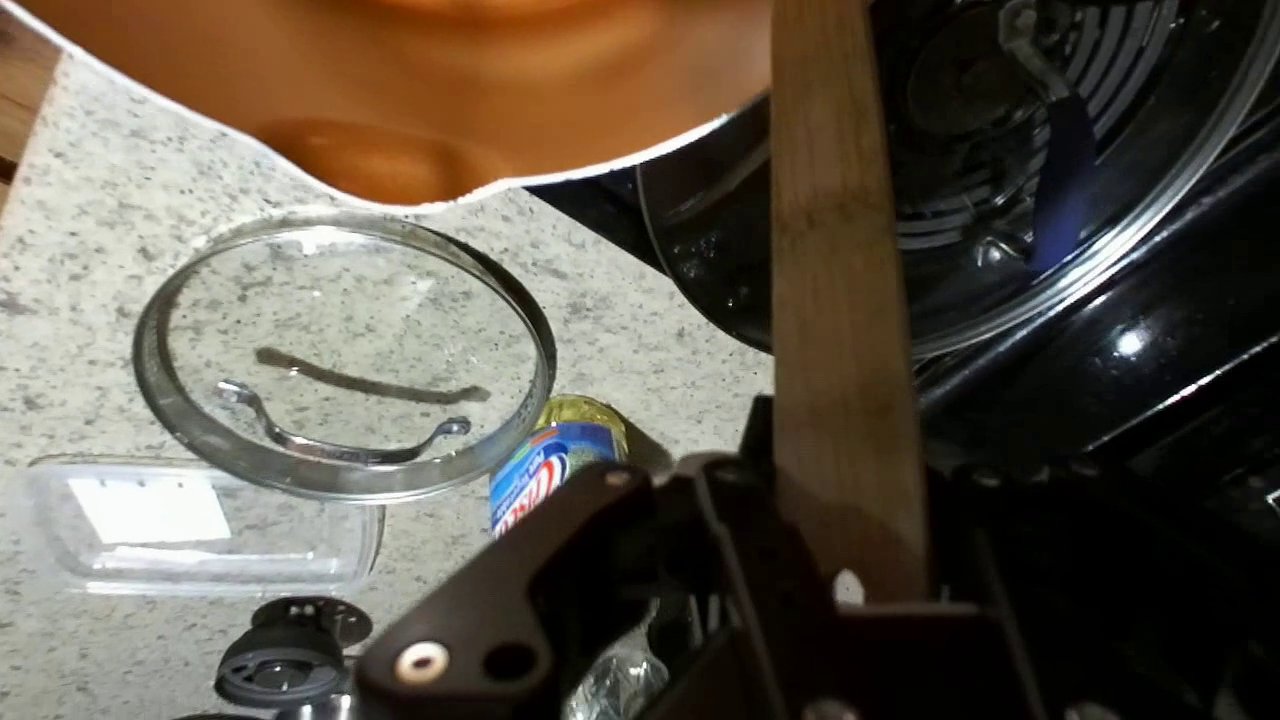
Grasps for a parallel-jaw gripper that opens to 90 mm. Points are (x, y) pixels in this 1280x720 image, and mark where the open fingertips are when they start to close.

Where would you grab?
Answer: [[121, 331], [184, 341]]

